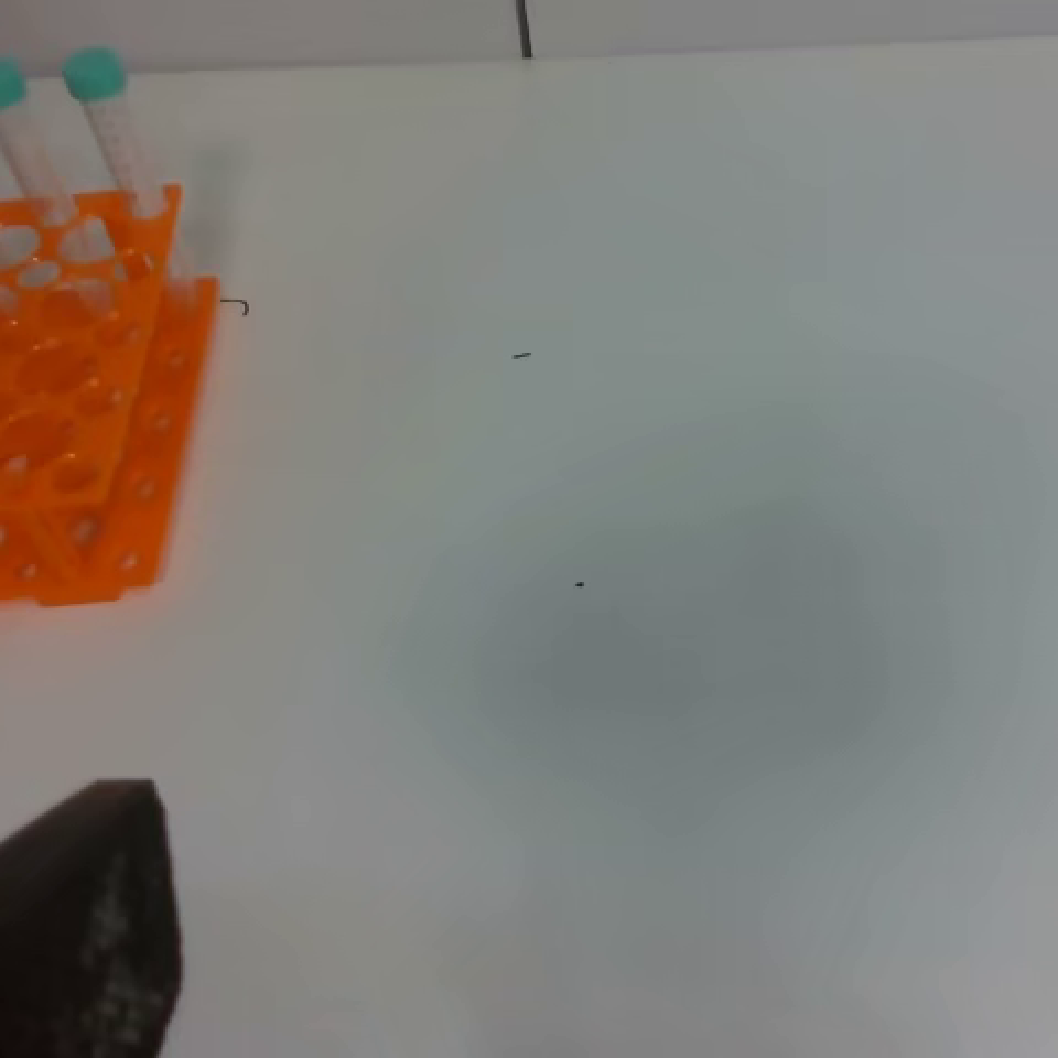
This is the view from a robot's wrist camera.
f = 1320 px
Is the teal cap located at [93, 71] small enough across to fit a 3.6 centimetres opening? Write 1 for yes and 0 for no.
1
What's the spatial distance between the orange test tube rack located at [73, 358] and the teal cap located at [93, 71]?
The distance is about 10.4 centimetres.
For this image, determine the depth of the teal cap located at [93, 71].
About 48.9 centimetres.
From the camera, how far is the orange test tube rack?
Estimated at 49.5 centimetres.
